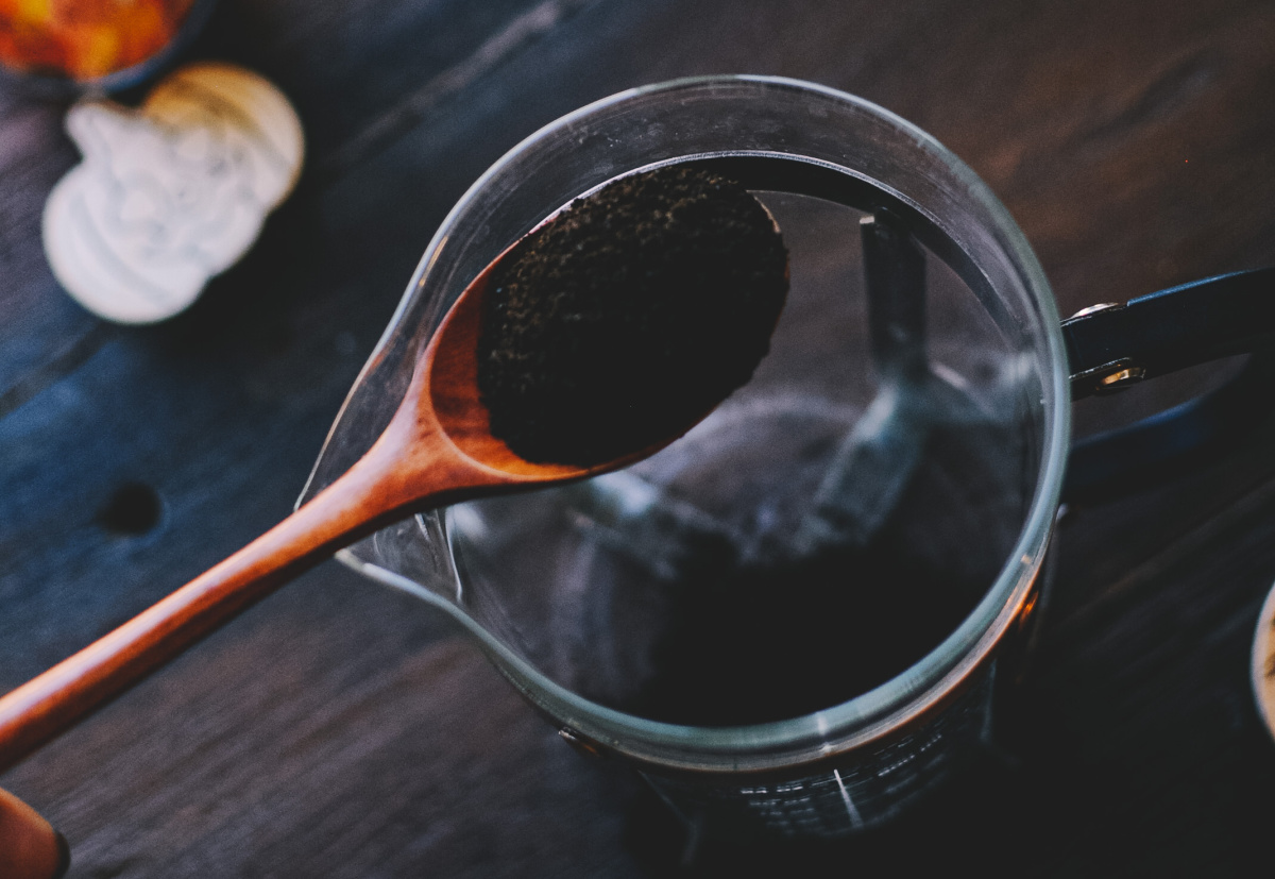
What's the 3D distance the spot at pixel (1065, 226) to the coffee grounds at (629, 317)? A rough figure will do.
Approximately 0.11 m.
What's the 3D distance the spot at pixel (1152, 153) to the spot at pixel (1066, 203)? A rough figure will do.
Approximately 0.02 m.
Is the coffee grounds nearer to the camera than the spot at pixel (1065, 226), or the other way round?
The coffee grounds is nearer.
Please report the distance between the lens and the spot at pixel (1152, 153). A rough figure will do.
Maybe 0.28 m.
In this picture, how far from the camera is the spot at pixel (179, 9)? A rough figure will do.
Depth: 0.30 m.
